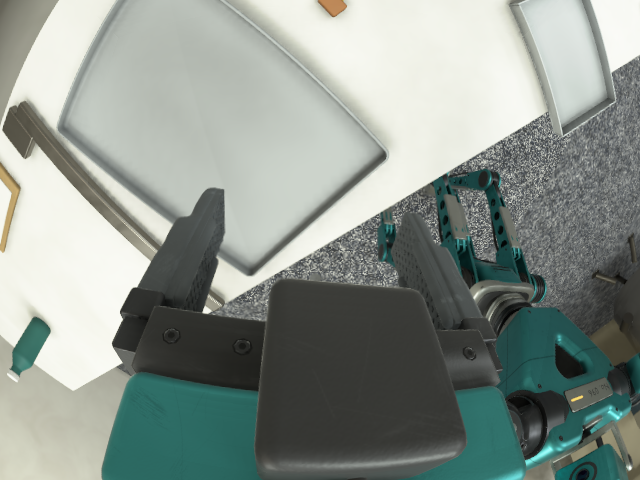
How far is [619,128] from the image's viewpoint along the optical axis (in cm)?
108.5

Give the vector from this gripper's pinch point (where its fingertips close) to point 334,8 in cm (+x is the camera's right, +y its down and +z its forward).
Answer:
(2.0, -25.5, 11.2)

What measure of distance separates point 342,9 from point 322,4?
2.4cm

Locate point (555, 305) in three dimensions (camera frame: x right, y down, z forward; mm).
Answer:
(2041, 568, 1985)

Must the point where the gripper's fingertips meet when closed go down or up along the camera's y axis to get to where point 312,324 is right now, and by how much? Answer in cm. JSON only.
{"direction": "down", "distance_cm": 2.4}

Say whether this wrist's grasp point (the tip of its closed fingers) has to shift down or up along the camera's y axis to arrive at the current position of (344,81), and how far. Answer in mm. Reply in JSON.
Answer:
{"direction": "up", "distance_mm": 188}

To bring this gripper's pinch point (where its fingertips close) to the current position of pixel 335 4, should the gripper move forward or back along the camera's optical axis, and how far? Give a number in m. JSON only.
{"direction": "forward", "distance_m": 0.109}

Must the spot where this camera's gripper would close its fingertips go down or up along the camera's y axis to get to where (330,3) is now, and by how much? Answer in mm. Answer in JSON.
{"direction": "up", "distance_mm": 260}

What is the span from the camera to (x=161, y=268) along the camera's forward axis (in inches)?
3.63

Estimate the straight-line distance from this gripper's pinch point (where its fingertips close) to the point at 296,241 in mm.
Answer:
321

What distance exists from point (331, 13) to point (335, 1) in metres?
0.016

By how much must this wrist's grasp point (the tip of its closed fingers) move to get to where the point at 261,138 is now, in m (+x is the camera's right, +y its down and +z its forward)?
(-0.074, -0.124, 0.215)

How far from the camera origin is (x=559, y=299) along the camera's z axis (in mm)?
1943

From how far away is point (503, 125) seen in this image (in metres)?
0.364

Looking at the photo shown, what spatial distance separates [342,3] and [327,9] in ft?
0.062

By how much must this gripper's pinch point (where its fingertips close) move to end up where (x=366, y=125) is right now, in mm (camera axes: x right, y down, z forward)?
(65, -141, 213)

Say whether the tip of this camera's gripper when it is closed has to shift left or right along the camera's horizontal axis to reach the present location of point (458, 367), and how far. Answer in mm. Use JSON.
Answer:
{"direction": "right", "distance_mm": 40}

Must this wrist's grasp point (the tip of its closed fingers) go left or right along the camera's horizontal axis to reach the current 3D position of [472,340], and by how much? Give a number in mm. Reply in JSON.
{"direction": "right", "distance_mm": 48}

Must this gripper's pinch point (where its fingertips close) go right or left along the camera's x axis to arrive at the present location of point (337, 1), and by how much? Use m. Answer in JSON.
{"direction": "right", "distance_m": 0.023}

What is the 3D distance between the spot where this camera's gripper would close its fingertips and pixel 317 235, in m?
0.314
